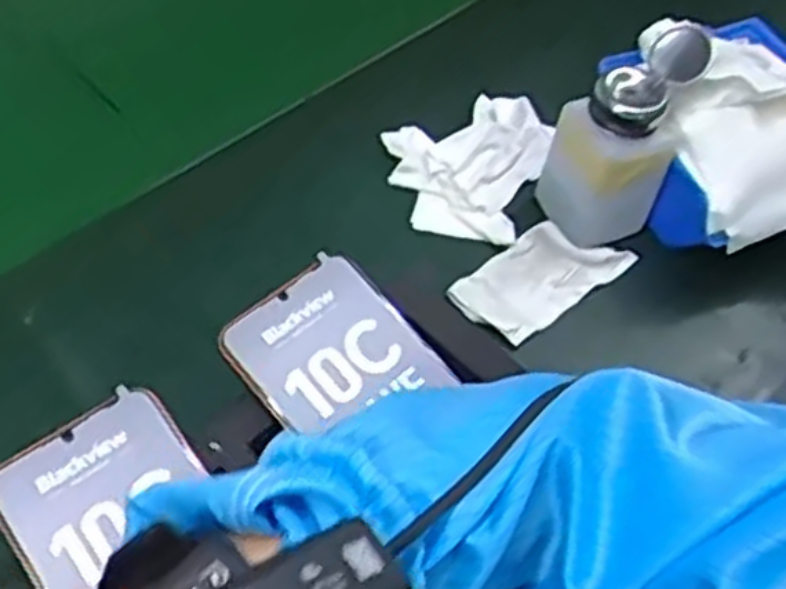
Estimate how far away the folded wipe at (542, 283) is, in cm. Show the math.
Edge pixels: (447, 294), (637, 257)
Physical size: about 11.2 cm
Size in the image = sqrt((637 - 447)^2 + (294 - 257)^2) = 194 px
Focal length: about 990 px
Distance from the camera = focal length * physical size / size in the image = 990 * 11.2 / 194 = 57.2 cm
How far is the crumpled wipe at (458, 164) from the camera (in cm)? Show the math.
Edge pixels: (380, 135), (553, 135)
Physical size: about 10.8 cm
Size in the image = 553 - 380 = 173 px
Distance from the camera = focal length * physical size / size in the image = 990 * 10.8 / 173 = 61.8 cm
